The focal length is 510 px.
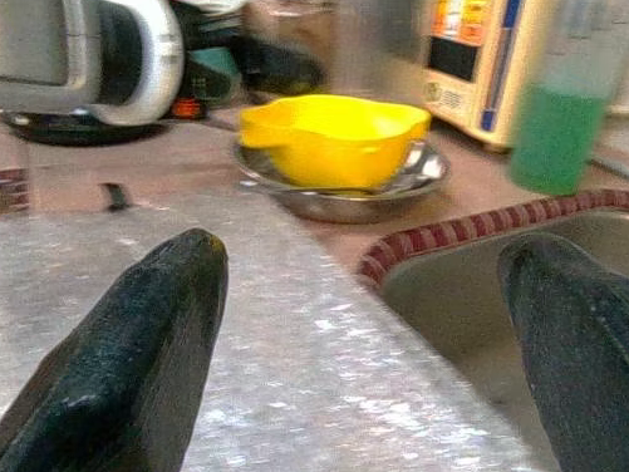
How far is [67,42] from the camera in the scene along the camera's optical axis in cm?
20.8

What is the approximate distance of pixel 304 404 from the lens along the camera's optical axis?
17.8cm

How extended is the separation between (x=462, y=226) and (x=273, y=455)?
0.238m

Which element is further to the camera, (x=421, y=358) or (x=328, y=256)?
(x=328, y=256)

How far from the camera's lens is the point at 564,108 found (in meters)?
0.371

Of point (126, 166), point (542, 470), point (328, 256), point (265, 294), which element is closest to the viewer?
point (542, 470)

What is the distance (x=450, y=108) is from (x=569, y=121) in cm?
12.5

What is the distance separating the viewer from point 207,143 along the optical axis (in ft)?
1.475

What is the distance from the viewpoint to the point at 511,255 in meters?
0.097

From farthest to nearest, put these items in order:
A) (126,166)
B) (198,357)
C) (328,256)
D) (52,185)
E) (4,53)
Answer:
(126,166)
(52,185)
(328,256)
(4,53)
(198,357)

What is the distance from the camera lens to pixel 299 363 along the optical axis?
0.197 metres

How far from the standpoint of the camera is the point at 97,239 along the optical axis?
10.78 inches

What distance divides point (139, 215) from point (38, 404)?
254 mm

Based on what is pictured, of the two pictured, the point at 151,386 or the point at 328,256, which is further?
the point at 328,256

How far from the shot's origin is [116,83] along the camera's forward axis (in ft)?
0.776

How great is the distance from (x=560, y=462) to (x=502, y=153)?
0.426 metres

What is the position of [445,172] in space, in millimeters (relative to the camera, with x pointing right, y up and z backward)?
(92, 45, -349)

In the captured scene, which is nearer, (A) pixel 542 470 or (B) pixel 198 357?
(B) pixel 198 357

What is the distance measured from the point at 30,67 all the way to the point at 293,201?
168 millimetres

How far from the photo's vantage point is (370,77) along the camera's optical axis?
1.573ft

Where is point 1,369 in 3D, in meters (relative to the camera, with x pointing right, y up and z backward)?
(-0.116, -0.049, -0.189)

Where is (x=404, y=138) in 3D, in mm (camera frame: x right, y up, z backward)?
(62, 67, -340)

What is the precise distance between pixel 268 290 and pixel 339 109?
0.206m
